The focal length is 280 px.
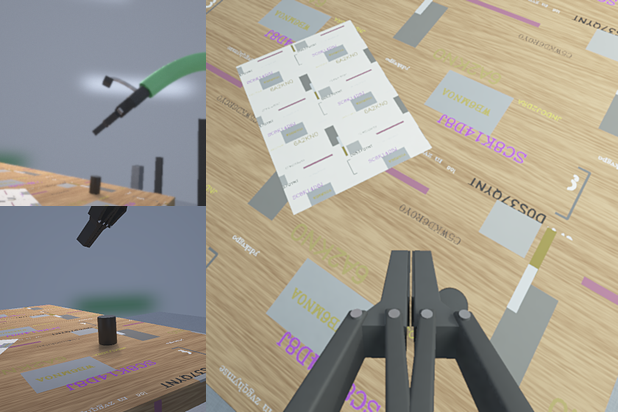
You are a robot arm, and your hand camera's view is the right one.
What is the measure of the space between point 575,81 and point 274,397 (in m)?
0.575

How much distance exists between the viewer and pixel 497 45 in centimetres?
45.8

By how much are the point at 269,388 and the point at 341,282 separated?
132 millimetres

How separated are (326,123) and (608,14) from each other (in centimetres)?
49.9

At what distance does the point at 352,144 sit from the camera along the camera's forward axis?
0.408m

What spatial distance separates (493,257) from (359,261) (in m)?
0.165

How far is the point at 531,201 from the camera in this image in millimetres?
365

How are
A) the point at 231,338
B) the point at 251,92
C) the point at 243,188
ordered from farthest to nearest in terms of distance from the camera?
1. the point at 251,92
2. the point at 243,188
3. the point at 231,338

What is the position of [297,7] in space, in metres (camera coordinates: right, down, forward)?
(-0.209, -0.364, 0.515)

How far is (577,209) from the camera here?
1.176ft

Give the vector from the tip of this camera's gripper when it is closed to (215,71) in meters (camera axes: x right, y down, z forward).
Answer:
(-0.328, -0.258, 0.308)

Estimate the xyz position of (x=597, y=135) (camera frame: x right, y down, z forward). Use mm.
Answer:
(260, -98, 393)

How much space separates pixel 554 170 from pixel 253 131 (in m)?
0.439

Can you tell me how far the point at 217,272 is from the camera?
1.162ft

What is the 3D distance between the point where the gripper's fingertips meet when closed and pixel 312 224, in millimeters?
245

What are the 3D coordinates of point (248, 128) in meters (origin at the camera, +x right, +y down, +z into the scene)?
(-0.249, -0.118, 0.427)

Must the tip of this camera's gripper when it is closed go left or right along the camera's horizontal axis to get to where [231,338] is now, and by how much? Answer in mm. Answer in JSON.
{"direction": "left", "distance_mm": 209}

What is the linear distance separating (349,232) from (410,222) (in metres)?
0.081

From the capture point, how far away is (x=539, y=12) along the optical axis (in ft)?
1.573

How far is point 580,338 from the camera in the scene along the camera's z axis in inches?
12.15

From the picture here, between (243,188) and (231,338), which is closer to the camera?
(231,338)

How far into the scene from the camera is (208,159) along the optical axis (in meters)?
0.412

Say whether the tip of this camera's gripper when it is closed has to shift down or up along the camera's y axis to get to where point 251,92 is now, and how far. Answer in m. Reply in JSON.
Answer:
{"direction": "up", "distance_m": 0.216}

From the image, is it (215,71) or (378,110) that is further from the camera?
(215,71)

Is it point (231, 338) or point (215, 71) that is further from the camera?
point (215, 71)

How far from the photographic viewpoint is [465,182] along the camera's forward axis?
1.244ft

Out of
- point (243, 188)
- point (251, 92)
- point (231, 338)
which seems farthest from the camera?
point (251, 92)
